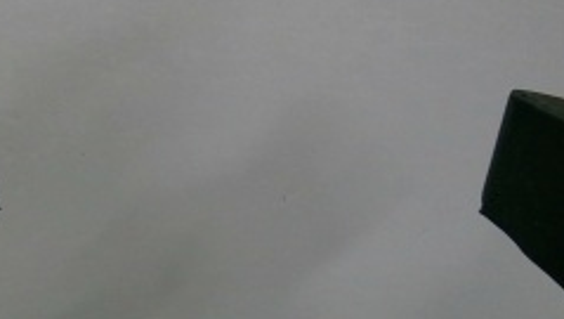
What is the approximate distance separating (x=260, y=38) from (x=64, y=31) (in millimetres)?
73

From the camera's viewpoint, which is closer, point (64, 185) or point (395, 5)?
point (64, 185)

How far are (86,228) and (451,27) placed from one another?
157 mm

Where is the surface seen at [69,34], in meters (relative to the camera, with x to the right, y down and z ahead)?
(-0.078, -0.046, 0.178)

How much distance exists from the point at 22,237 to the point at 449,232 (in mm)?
136

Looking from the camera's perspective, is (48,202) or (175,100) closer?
(48,202)

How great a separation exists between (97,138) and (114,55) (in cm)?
3.3

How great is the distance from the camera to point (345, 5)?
20.6 centimetres

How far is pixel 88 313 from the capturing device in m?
0.14

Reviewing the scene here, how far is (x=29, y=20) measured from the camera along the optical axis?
0.18m

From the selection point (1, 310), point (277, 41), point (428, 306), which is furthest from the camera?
point (277, 41)

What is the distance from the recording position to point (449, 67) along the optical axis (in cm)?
20.2

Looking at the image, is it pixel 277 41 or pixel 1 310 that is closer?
pixel 1 310

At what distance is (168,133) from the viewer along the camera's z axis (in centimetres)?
17.0

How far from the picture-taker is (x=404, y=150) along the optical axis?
18.5 cm

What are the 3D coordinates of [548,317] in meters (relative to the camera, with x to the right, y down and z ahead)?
(0.081, 0.049, 0.170)

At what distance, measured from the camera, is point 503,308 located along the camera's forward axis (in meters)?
0.17

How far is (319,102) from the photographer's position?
0.610ft

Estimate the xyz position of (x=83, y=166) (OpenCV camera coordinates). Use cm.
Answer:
(-6.5, 0.2, 16.0)

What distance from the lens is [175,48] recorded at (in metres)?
0.18

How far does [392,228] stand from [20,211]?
119mm

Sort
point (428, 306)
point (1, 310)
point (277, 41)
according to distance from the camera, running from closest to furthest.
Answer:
point (1, 310)
point (428, 306)
point (277, 41)

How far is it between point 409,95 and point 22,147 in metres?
0.14
